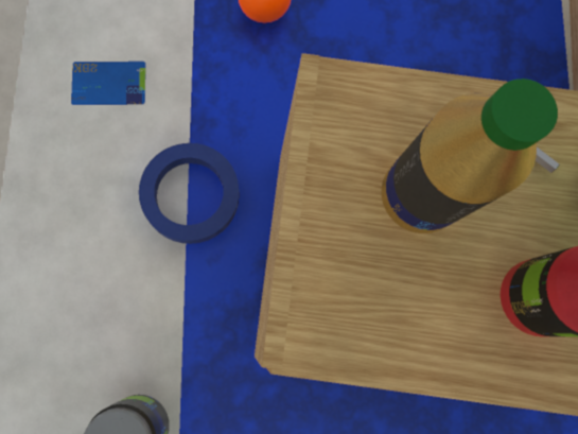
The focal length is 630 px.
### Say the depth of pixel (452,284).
43.9 cm or so.

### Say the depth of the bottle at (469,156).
31.5 cm or so.

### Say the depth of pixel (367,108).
45.9 cm or so.

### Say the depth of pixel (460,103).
32.8 cm or so.

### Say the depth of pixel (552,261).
38.0 cm or so.

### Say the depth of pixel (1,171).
144.2 cm or so.

